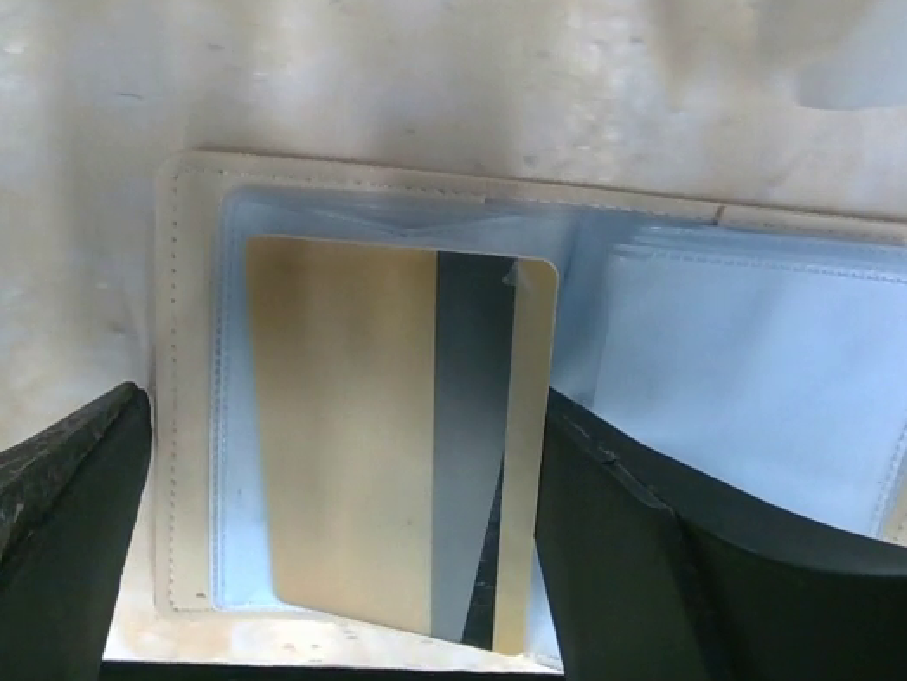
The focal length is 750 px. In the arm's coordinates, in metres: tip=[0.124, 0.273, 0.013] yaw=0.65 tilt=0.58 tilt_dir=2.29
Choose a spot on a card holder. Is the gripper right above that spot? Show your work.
Card holder: at (765, 378)
Going straight down, the gripper lands at: (337, 397)
Error right in the image ≈ 0.087 m
Error up in the image ≈ 0.003 m
Image right, in the arm's axes = (cos(yaw), sin(yaw)) = (cos(0.65), sin(0.65)) = (0.796, 0.605)
Image up, in the arm's axes = (-sin(yaw), cos(yaw)) = (-0.605, 0.796)
Move = error right · image right + error up · image up = 0.087 · (0.796, 0.605) + 0.003 · (-0.605, 0.796) = (0.067, 0.055) m
Target = tip + move = (0.124, 0.273) + (0.067, 0.055) = (0.191, 0.328) m
Distance to move = √(0.067² + 0.055²) = 0.087 m
Lined up (within 0.02 m)? 0.087 ≥ 0.02, so no
